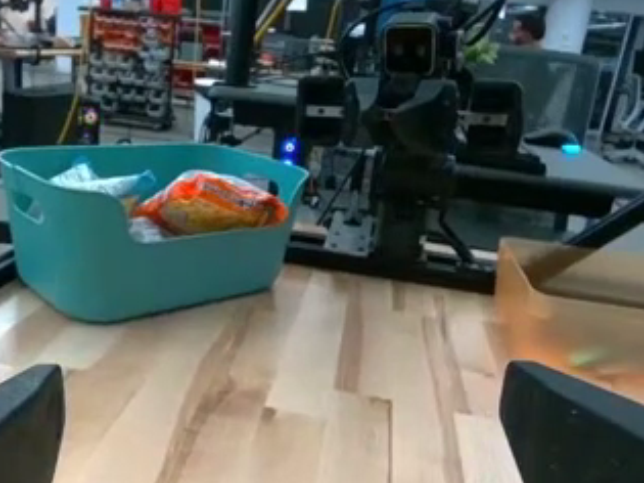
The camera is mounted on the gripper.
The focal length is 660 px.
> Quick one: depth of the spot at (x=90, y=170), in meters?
0.622
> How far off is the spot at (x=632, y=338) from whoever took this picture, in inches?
22.5
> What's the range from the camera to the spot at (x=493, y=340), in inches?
25.1
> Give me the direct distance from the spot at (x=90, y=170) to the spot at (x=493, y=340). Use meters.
0.413
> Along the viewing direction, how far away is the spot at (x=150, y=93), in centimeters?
464.6
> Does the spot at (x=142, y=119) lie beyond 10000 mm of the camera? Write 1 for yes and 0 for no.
0
